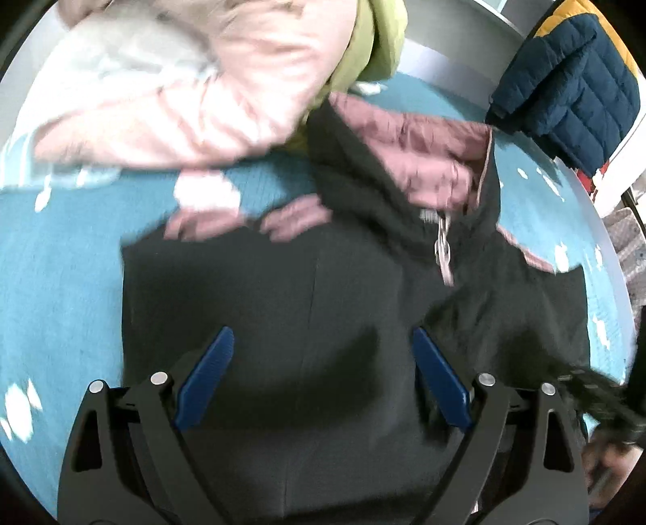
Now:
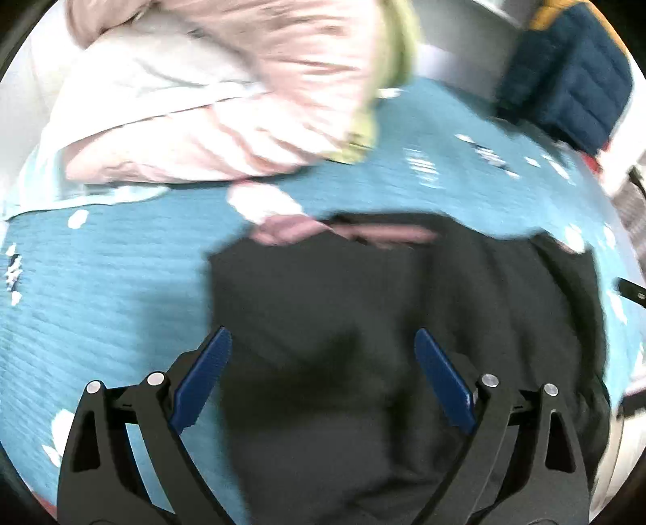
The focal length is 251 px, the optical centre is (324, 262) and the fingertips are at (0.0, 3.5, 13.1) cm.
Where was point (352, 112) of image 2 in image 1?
[297, 97]
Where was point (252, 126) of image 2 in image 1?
[199, 109]
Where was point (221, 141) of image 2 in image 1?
[168, 124]
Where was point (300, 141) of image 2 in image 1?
[242, 127]
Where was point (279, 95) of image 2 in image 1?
[227, 78]
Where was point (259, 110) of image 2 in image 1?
[207, 93]
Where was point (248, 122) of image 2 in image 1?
[195, 105]
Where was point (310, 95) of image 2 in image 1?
[256, 78]
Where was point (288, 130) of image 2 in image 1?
[232, 114]
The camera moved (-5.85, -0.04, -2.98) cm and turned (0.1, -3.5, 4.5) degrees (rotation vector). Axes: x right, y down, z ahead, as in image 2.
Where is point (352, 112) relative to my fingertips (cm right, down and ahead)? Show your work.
Same point in image 1: (297, 97)
Lens distortion: too large to triangulate
Depth ≈ 27.0 cm
Right of the camera ≈ 3.4 cm
Down from the camera ≈ -18.6 cm
Offset = (right, down, depth) - fingertips = (3.4, -18.6, 27.0) - (0.0, 3.5, 13.1) = (3.4, -22.1, 13.9) cm
Would the fingertips close on that exact spot? no
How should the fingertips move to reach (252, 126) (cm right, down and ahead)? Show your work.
Same point in image 1: (199, 109)
Lens distortion: too large to triangulate
Depth ≈ 25.7 cm
Right of the camera ≈ -8.5 cm
Down from the camera ≈ -16.2 cm
Offset = (right, down, depth) - fingertips = (-8.5, -16.2, 25.7) - (0.0, 3.5, 13.1) = (-8.5, -19.7, 12.6) cm
Would the fingertips close on that exact spot? no
